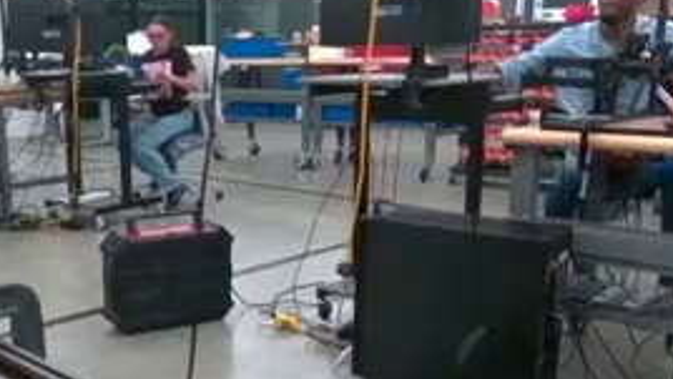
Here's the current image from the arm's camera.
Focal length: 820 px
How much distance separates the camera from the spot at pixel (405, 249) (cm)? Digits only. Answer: 264.1
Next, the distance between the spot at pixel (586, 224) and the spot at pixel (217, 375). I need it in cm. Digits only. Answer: 128.0
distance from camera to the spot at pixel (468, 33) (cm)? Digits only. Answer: 271.1
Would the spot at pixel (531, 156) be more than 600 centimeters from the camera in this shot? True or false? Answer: False
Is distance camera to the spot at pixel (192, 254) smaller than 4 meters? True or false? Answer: True
